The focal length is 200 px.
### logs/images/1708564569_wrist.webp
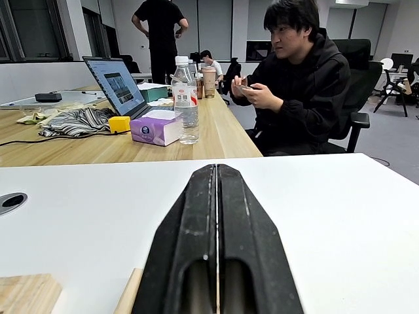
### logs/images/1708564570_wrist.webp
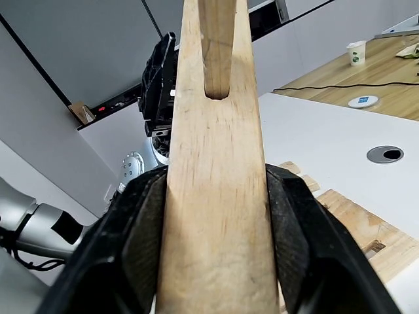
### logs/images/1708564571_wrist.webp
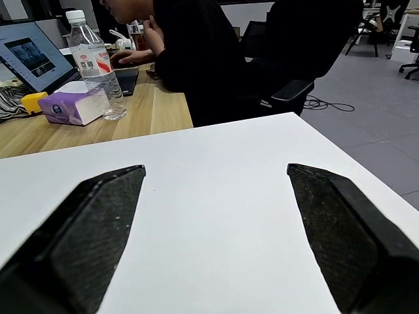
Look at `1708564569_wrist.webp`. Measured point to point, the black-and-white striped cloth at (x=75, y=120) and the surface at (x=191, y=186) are thirty-one inches apart.
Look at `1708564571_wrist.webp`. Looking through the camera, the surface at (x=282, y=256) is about eight inches away.
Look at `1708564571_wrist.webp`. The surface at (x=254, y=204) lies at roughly ten inches from the camera.
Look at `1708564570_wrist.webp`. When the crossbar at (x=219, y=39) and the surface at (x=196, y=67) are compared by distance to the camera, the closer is the crossbar at (x=219, y=39).
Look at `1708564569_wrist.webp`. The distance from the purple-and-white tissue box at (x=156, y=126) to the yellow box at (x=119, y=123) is seven inches.
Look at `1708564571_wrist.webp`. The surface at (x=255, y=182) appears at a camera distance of eleven inches.
